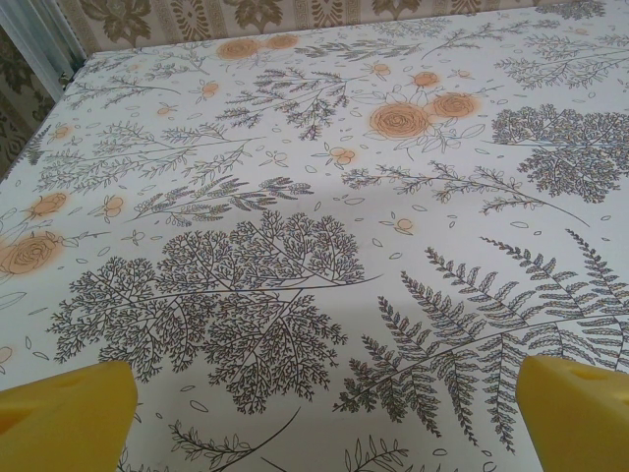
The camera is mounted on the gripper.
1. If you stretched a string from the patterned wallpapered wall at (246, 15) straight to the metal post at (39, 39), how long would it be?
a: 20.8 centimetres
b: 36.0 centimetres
a
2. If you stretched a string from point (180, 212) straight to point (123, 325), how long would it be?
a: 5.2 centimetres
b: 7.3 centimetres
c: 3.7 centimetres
b
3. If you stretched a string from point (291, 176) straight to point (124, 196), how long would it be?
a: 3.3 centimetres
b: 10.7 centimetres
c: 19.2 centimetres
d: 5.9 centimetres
b
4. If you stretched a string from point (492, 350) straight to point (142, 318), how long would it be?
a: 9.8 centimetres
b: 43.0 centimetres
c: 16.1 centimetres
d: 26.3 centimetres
c
